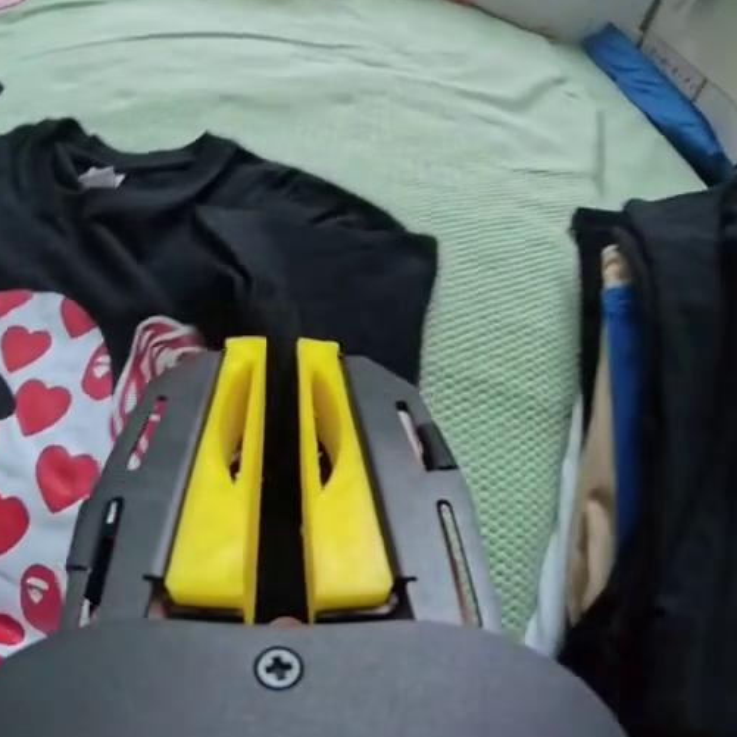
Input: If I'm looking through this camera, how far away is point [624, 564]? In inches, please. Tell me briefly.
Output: Along the camera's viewing axis, point [624, 564] is 6.2in out.
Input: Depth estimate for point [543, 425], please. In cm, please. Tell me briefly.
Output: Along the camera's viewing axis, point [543, 425] is 29.0cm out.
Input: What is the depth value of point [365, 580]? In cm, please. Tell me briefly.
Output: Point [365, 580] lies at roughly 6.3cm from the camera.
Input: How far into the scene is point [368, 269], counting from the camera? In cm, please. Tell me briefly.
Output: In this image, the depth of point [368, 269] is roughly 29.2cm.
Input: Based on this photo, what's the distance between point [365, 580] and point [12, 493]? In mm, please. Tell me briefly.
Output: Measured point to point, point [365, 580] and point [12, 493] are 226mm apart.
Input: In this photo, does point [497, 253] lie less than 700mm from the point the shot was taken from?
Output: yep
